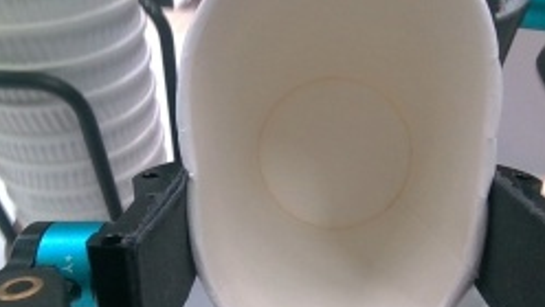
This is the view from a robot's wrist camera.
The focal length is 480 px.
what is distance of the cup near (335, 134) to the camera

It's about 0.127 m away.

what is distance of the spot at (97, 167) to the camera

It's about 0.191 m away.

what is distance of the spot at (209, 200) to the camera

It's about 0.099 m away.

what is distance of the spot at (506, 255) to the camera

It's about 0.085 m away.

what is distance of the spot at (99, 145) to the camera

It's about 0.186 m away.

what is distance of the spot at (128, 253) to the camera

It's about 0.070 m away.

